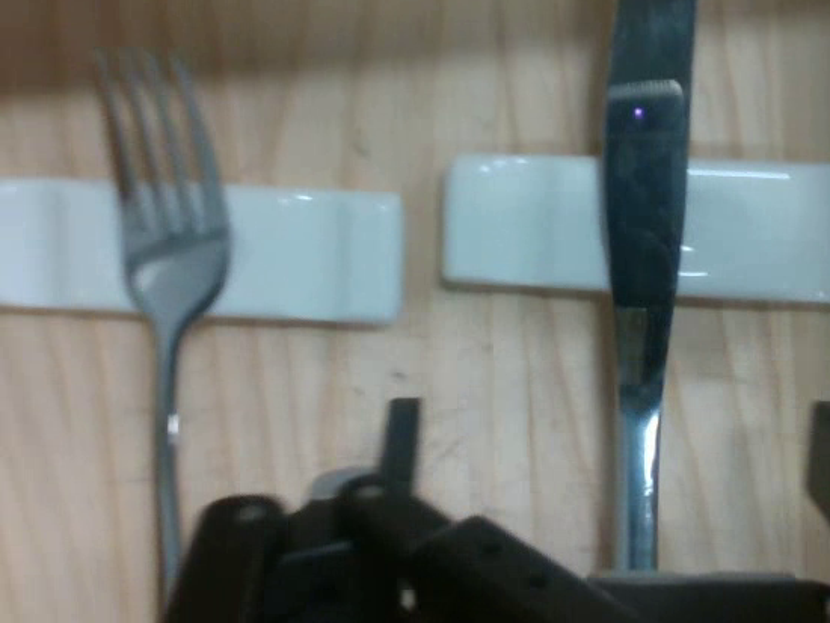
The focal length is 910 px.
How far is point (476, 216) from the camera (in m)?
0.246
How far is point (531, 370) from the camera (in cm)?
25.2
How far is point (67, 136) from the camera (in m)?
0.255
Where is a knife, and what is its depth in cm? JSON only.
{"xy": [649, 79], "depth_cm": 23.4}
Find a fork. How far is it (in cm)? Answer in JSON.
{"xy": [174, 219], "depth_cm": 25.2}
